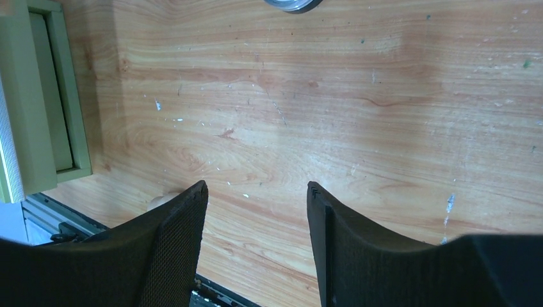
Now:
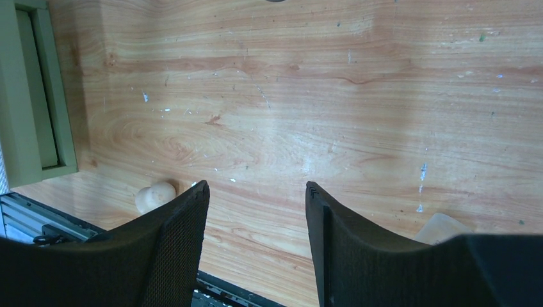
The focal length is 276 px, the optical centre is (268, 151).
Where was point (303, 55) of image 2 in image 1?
[322, 72]
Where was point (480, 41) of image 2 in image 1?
[524, 68]
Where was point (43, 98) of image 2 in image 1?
[58, 101]
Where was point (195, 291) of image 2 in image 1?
[205, 299]
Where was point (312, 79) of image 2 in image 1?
[332, 98]
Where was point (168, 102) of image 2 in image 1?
[181, 111]
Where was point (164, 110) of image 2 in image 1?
[176, 119]
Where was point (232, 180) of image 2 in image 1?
[245, 195]
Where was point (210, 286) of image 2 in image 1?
[221, 295]
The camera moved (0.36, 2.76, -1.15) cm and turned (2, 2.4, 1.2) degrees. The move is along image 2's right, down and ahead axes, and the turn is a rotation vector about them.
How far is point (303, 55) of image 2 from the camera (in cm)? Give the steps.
Same point in image 1: (322, 72)
Lens distortion: small
With the camera's turn undone = (322, 72) rotated by (-2, -2.4, -1.2) degrees = (308, 82)
Parallax in y = 82 - 55 = 27 px
Pixels from centre = 82 - 151 = -69 px
Depth = (focal length * move down - pixels from centre * move ahead) / parallax = (276 * 2.76 - (-69) * (-1.15)) / 27 = (761.76 - 79.35) / 27 = 682.41 / 27 = 25.3 cm
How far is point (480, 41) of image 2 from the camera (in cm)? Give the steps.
Same point in image 1: (524, 68)
Lens distortion: small
With the camera's turn undone = (524, 68) rotated by (-2, -2.4, -1.2) degrees = (499, 76)
Parallax in y = 76 - 41 = 35 px
Pixels from centre = 76 - 151 = -75 px
Depth = (focal length * move down - pixels from centre * move ahead) / parallax = (276 * 2.76 - (-75) * (-1.15)) / 35 = (761.76 - 86.25) / 35 = 675.51 / 35 = 19.3 cm
